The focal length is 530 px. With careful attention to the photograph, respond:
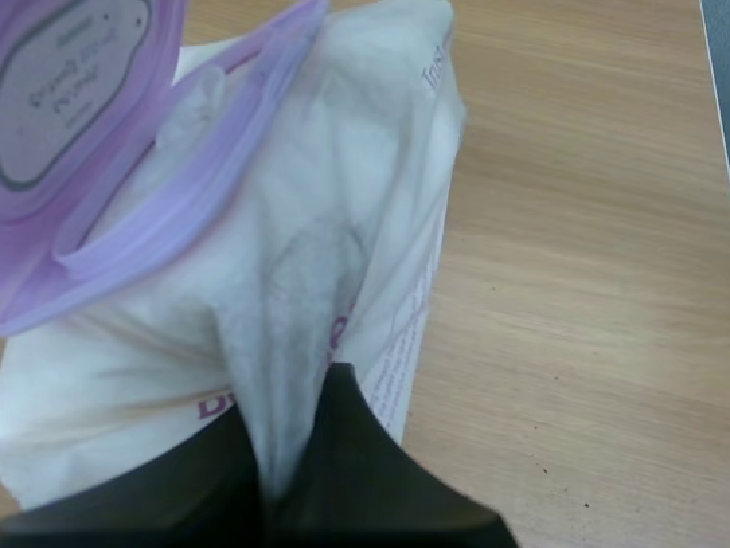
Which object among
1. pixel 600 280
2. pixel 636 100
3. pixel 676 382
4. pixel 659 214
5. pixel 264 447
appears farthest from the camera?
pixel 636 100

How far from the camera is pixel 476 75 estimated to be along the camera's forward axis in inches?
11.13

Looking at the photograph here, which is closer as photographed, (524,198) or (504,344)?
(504,344)

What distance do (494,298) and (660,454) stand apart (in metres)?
0.082

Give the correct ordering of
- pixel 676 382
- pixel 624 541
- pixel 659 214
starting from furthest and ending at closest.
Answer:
pixel 659 214 > pixel 676 382 > pixel 624 541

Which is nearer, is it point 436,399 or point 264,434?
point 264,434

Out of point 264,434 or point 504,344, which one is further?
point 504,344

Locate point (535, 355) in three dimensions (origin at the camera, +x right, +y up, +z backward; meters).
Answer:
(0.066, -0.032, -0.203)

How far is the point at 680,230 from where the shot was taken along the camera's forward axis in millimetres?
241

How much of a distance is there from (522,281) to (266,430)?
6.31 inches

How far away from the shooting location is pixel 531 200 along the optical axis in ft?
0.795

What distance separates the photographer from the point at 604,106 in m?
0.280

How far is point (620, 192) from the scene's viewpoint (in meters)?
0.250

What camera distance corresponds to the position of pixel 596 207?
0.244m

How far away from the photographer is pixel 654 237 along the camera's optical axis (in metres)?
0.238

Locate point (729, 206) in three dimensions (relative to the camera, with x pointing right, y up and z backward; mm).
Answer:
(177, 33, -252)

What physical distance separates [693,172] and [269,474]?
268mm

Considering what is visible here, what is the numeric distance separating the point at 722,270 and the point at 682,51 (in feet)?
0.512

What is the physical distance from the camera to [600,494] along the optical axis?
0.178m

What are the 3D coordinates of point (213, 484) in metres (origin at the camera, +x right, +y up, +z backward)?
(-0.020, -0.027, -0.067)

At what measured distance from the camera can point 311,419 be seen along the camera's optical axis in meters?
0.089

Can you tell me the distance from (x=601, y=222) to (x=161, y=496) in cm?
22.7
